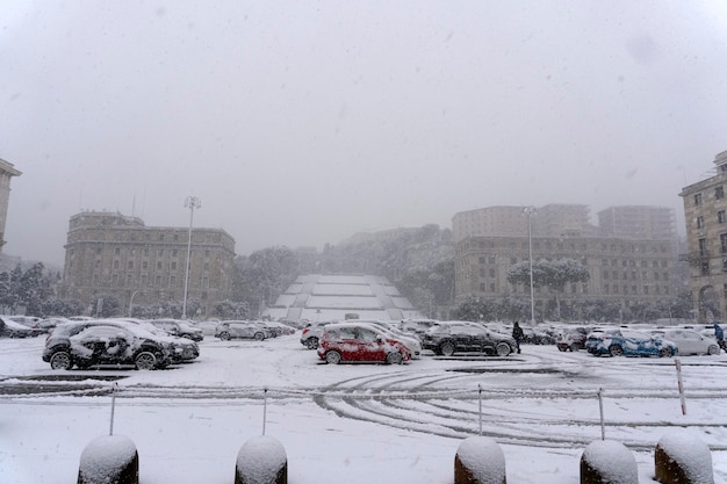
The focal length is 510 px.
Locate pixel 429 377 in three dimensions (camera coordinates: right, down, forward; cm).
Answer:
(206, 426, 1587)

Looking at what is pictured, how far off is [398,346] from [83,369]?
10.9m

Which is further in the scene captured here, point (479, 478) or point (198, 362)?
point (198, 362)

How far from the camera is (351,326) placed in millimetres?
19781

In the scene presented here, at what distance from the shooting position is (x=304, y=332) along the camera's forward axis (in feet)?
95.0

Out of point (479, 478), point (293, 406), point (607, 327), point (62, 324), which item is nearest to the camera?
point (479, 478)

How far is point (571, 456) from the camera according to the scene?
7.25 meters

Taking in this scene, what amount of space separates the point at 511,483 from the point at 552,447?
2.04 meters

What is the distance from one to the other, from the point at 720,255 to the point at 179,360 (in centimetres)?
6766

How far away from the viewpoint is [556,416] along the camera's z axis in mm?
10094

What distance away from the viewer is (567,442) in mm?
8070

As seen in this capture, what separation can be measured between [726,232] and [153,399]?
70999 mm

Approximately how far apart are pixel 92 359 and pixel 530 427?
13.6m

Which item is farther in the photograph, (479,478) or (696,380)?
(696,380)

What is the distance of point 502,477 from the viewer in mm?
5582

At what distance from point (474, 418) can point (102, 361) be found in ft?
40.4

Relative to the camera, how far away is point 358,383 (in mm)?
14500

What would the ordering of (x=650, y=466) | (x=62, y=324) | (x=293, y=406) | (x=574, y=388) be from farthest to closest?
1. (x=62, y=324)
2. (x=574, y=388)
3. (x=293, y=406)
4. (x=650, y=466)

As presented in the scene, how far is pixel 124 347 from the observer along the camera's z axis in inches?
639

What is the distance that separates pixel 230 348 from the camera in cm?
2845

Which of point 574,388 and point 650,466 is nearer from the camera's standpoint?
point 650,466

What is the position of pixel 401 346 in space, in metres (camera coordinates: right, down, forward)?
(1.46, 4.05, 19.59)

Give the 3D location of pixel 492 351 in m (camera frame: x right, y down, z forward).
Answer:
(6.18, 5.21, 24.12)
